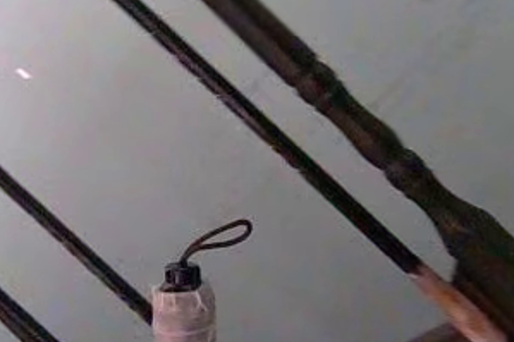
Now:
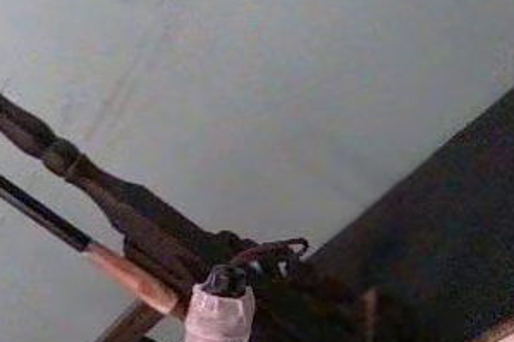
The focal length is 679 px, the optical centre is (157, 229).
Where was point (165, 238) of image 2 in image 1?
[509, 273]
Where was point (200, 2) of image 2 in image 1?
[510, 9]
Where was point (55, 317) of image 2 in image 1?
[257, 313]
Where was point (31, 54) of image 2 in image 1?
hidden
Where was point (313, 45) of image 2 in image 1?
out of view
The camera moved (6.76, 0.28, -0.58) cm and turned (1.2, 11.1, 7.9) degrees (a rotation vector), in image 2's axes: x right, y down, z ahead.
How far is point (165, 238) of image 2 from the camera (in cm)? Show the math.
Match in image 1: (509, 273)
Lens distortion: small
Without the rotation = (509, 273) rotated by (-1.2, -11.1, -7.9) degrees = (359, 247)
Shift in x = 359 - 165 = 194 px
Pixels from centre = 359 - 157 = 202 px
Depth = (focal length · move right - pixels from centre · move ahead) / shift = (679 · 6.76 - 202 · (-0.58)) / 194 = (4590.04 - (-117.16)) / 194 = 4707.2 / 194 = 24.3 cm
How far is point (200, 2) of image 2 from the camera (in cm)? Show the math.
Match in image 1: (510, 9)
Lens distortion: small
Without the rotation = (510, 9) rotated by (-1.2, -11.1, -7.9) degrees = (326, 6)
Shift in x = 326 - 200 = 126 px
Pixels from centre = 326 - 157 = 169 px
Depth = (focal length · move right - pixels from centre · move ahead) / shift = (679 · 6.76 - 169 · (-0.58)) / 126 = (4590.04 - (-98.02)) / 126 = 4688.06 / 126 = 37.2 cm
